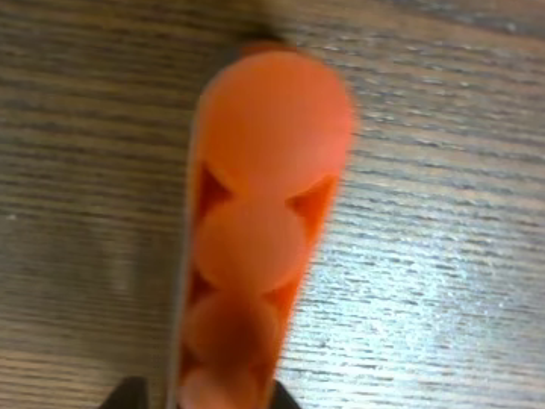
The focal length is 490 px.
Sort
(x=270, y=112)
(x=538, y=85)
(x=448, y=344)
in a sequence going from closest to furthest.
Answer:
(x=270, y=112)
(x=538, y=85)
(x=448, y=344)

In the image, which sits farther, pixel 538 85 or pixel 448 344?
pixel 448 344

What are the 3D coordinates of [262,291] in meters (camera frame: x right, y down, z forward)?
(-0.002, 0.013, 0.072)

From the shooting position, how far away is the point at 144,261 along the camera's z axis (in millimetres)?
89

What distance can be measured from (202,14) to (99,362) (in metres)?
0.071

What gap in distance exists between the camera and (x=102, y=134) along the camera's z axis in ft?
0.258

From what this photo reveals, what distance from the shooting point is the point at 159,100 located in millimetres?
78

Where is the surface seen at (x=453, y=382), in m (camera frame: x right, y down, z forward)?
(0.039, 0.039, 0.113)

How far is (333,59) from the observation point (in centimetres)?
8.0

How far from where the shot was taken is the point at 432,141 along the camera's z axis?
89mm

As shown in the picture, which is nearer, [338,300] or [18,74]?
[18,74]

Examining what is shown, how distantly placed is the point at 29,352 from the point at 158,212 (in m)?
0.042

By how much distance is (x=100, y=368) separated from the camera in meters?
0.098

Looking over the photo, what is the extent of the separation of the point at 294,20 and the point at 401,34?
1.7 cm

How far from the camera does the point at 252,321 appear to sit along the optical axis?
74 millimetres

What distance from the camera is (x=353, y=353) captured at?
0.347ft

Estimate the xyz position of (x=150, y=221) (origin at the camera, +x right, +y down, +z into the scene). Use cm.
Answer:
(-2.2, 0.3, 8.6)

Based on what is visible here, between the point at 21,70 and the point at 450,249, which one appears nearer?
the point at 21,70

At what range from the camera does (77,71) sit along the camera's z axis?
0.243 feet

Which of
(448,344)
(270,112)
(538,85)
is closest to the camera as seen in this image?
(270,112)

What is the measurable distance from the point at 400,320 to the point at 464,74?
0.158ft

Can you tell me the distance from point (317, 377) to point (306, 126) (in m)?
0.065
